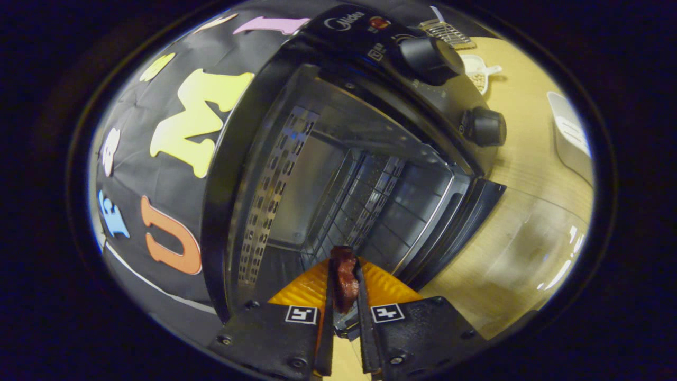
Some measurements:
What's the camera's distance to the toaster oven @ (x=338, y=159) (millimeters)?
281 mm
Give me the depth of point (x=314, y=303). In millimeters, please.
74 mm
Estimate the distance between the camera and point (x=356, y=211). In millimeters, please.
208 mm
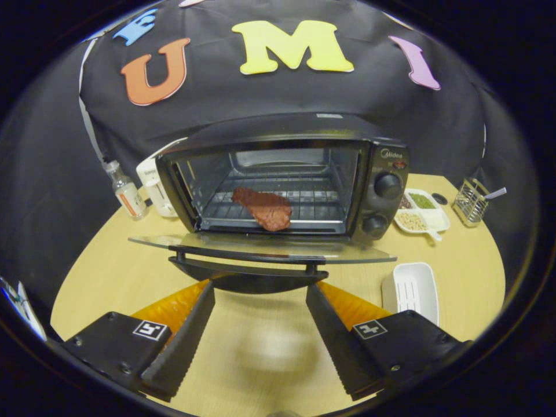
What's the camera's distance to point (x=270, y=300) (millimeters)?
227 mm
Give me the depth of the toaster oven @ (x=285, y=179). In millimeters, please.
403 mm
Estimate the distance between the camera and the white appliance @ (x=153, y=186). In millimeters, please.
329 mm
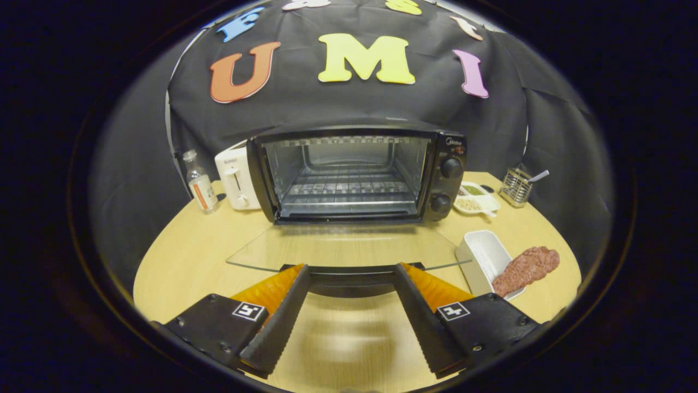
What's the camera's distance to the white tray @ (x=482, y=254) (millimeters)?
230 mm
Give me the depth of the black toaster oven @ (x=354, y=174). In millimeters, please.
423 mm
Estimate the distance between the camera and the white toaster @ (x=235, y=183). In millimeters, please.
323 mm
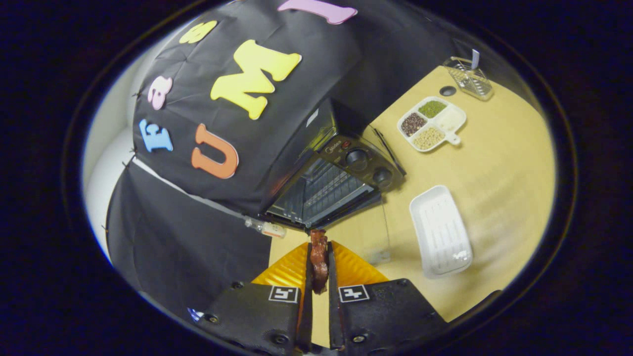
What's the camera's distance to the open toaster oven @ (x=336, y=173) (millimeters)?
454 mm
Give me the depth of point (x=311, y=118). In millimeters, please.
394 mm
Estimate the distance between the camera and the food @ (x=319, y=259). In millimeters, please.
104 mm
